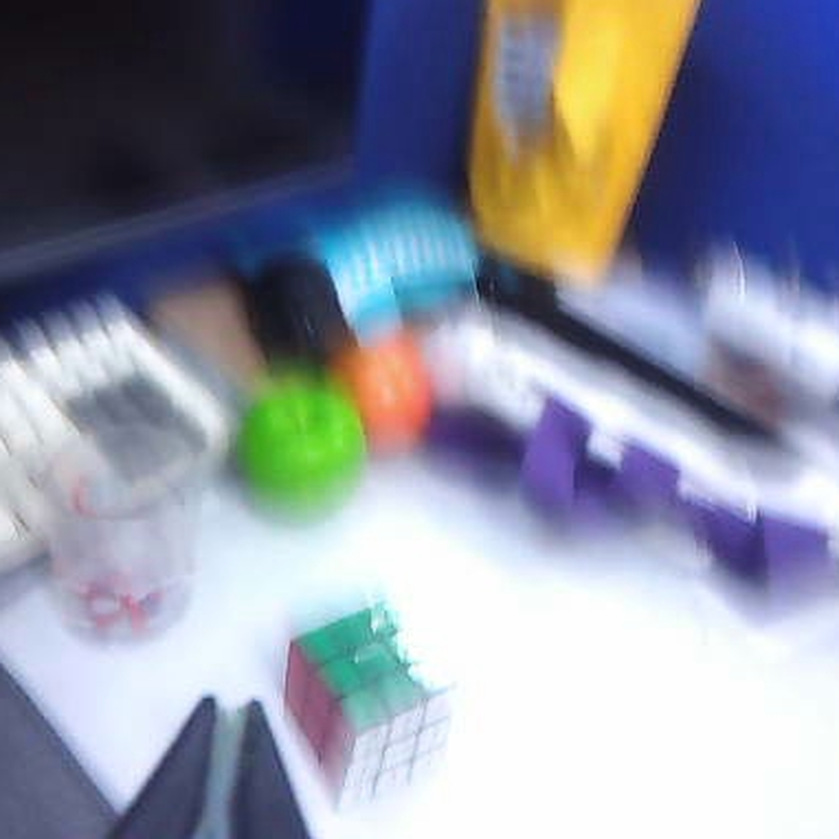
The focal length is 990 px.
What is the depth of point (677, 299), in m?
0.808
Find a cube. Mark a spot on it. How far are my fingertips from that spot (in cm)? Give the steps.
Where the fingertips would meet: pixel (228, 714), depth ≈ 9.5 cm
Cube: pixel (367, 706), depth ≈ 43.2 cm
Forward = object depth - fingertip depth = 43.2 - 9.5 = 33.7 cm
Right of the fingertips ≈ 2.7 cm
Down from the fingertips ≈ 13.1 cm
Straight-line distance = √(forward² + right² + down²) = √(33.7² + 2.7² + 13.1²) = 36.3 cm
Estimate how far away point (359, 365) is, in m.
0.640
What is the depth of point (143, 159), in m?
0.543
